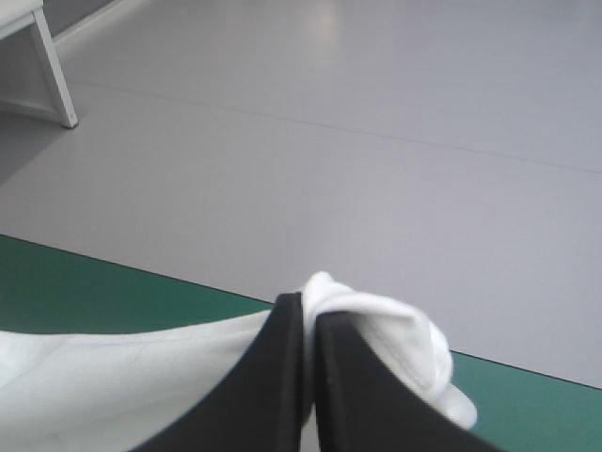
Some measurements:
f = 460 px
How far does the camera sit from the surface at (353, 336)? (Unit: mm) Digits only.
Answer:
95
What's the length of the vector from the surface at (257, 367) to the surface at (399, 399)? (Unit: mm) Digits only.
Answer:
25
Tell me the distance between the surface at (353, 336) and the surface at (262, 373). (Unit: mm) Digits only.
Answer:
22
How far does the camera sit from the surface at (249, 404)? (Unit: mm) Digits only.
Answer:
71
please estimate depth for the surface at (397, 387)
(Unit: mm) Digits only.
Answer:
77
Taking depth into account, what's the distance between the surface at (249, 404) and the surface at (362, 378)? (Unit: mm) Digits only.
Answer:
20
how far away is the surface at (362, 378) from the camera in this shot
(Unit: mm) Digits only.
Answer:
79
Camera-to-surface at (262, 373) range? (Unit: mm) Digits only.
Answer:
81
